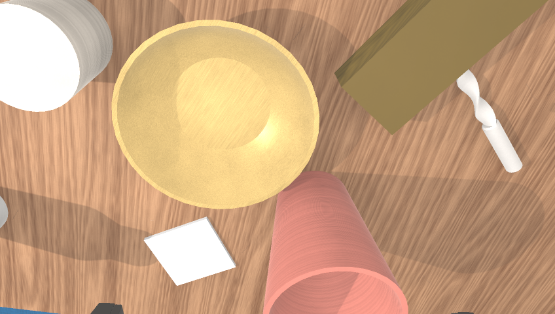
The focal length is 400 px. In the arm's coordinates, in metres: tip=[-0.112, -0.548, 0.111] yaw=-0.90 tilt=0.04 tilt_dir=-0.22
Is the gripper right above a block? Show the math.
Block: at (425, 53)
Where the gripper would land: (272, 87)
Error right in the image ≈ 0.086 m
Error up in the image ≈ 0.031 m
Image right, in the arm's axes = (cos(yaw), sin(yaw)) = (cos(-0.90), sin(-0.90)) = (0.622, -0.783)
Image up, in the arm's axes = (-sin(yaw), cos(yaw)) = (0.783, 0.622)
Move = error right × image right + error up × image up = 0.086 × (0.622, -0.783) + 0.031 × (0.783, 0.622) = (0.078, -0.048) m
New position = tip + move = (-0.112, -0.548) + (0.078, -0.048) = (-0.034, -0.596) m
Length of the move = √(0.078² + (-0.048)²) = 0.092 m
Lined up (within 0.02 m)? 0.092 ≥ 0.02, so no
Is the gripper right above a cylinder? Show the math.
Cylinder: at (50, 51)
Where the gripper would land: (272, 87)
Error right in the image ≈ -0.110 m
Error up in the image ≈ 0.030 m
Image right, in the arm's axes = (cos(yaw), sin(yaw)) = (cos(-0.90), sin(-0.90)) = (0.622, -0.783)
Image up, in the arm's axes = (-sin(yaw), cos(yaw)) = (0.783, 0.622)
Move = error right × image right + error up × image up = -0.110 × (0.622, -0.783) + 0.030 × (0.783, 0.622) = (-0.045, 0.105) m
New position = tip + move = (-0.112, -0.548) + (-0.045, 0.105) = (-0.157, -0.443) m
Length of the move = √((-0.045)² + 0.105²) = 0.114 m
Lined up (within 0.02 m)? 0.114 ≥ 0.02, so no
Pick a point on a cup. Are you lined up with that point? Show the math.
Cup: at (326, 244)
Where the gripper would land: (272, 87)
Error right in the image ≈ 0.030 m
Error up in the image ≈ -0.056 m
Image right, in the arm's axes = (cos(yaw), sin(yaw)) = (cos(-0.90), sin(-0.90)) = (0.622, -0.783)
Image up, in the arm's axes = (-sin(yaw), cos(yaw)) = (0.783, 0.622)
Move = error right × image right + error up × image up = 0.030 × (0.622, -0.783) + (-0.056) × (0.783, 0.622) = (-0.025, -0.058) m
New position = tip + move = (-0.112, -0.548) + (-0.025, -0.058) = (-0.137, -0.606) m
Length of the move = √((-0.025)² + (-0.058)²) = 0.063 m
Lined up (within 0.02 m)? 0.063 ≥ 0.02, so no
